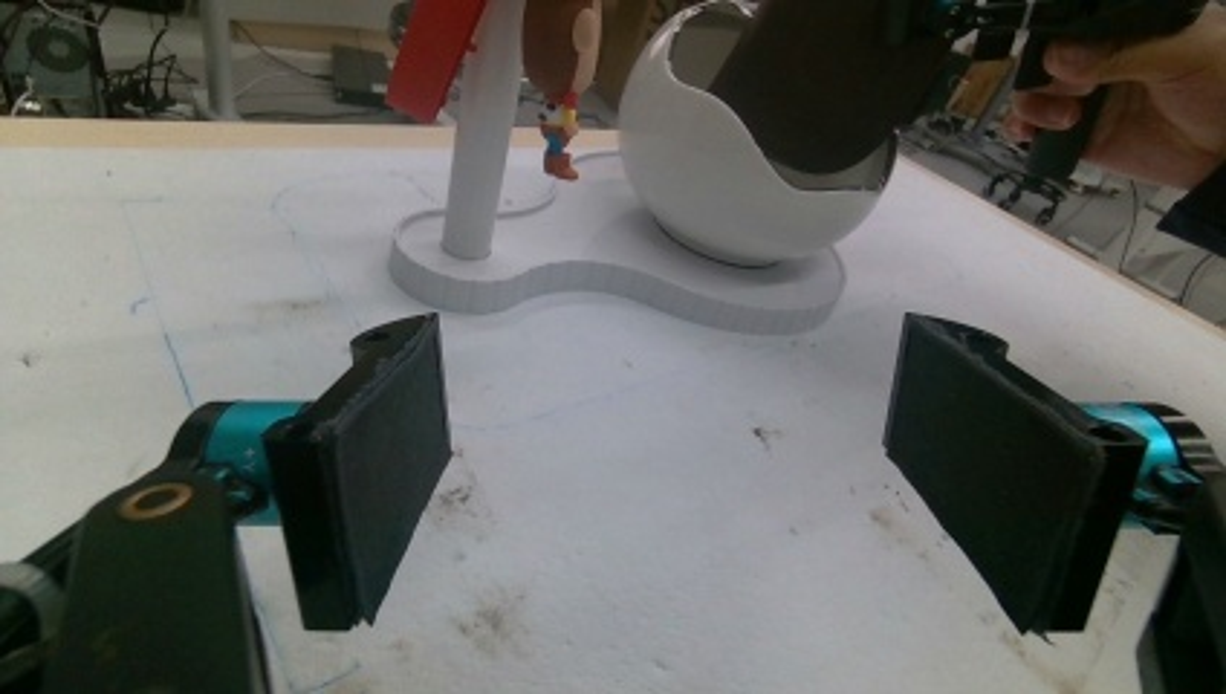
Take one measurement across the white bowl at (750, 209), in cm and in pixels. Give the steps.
Actual size ≈ 12.2 cm
Opposite edges: (640, 60), (838, 238)
Size in the image = sqrt((838 - 640)^2 + (238 - 60)^2) = 266 px
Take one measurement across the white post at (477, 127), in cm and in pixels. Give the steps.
Actual size ≈ 1.9 cm
Opposite edges: (458, 125), (509, 132)
Size in the image = sqrt((509 - 458)^2 + (132 - 125)^2) = 51 px
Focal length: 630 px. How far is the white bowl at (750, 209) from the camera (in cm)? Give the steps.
Distance = focal length * actual size / size in the image = 630 * 12.2 / 266 = 28.9 cm
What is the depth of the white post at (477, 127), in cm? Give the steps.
Distance = focal length * actual size / size in the image = 630 * 1.9 / 51 = 23.5 cm
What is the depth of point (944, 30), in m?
0.243
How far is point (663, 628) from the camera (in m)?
0.166
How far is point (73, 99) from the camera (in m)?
1.196
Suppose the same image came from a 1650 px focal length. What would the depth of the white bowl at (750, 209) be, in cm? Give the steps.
Distance = focal length * actual size / size in the image = 1650 * 12.2 / 266 = 75.7 cm
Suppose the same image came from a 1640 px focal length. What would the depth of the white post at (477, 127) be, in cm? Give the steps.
Distance = focal length * actual size / size in the image = 1640 * 1.9 / 51 = 61.1 cm
